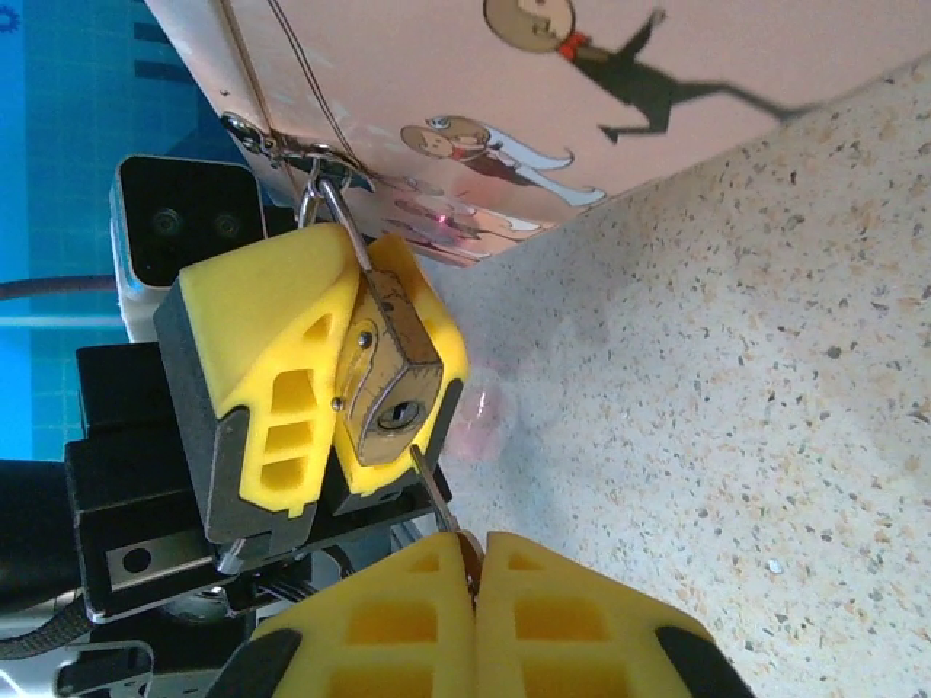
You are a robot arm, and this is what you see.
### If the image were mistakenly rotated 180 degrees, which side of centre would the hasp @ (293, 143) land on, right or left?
Right

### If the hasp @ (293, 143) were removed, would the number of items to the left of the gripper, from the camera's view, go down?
Yes

